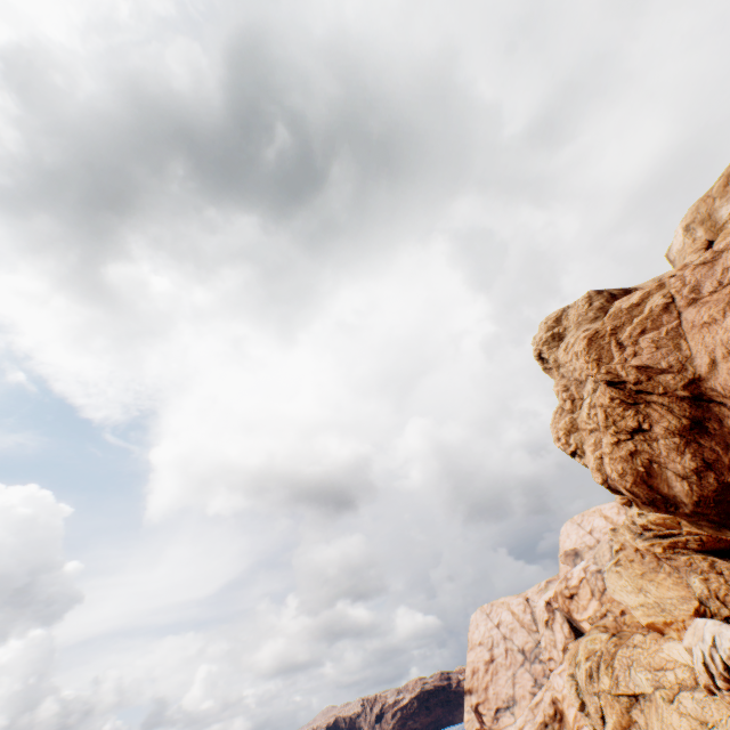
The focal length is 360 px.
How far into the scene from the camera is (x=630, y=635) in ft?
210

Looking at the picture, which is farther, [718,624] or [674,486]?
[718,624]

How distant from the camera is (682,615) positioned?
176 ft

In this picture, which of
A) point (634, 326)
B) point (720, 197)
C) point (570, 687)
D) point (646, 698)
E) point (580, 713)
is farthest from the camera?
point (580, 713)

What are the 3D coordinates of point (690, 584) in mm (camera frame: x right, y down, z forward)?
(46951, 31657, 52625)

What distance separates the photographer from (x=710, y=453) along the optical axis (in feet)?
57.8

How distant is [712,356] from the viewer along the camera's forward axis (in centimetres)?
1683

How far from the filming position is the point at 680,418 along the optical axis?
1842 centimetres

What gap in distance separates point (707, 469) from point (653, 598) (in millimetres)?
59774

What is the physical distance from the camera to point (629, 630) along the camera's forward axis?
6575 centimetres

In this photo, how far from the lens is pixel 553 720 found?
7100cm

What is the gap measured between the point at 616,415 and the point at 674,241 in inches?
714

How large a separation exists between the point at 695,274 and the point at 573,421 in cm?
1147

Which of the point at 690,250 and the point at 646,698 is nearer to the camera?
the point at 690,250

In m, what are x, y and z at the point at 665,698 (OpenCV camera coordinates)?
(41.89, 46.50, 50.88)

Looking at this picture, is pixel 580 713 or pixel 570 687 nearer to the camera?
pixel 570 687

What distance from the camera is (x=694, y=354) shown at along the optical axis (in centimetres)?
1758

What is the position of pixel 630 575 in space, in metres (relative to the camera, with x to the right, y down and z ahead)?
(45.27, 35.93, 62.31)

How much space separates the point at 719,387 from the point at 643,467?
5739mm

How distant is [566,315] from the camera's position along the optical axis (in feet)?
115

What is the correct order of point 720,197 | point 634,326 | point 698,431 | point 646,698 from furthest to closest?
point 646,698
point 720,197
point 634,326
point 698,431

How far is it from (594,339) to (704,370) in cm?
546

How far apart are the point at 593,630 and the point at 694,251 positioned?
74.4m
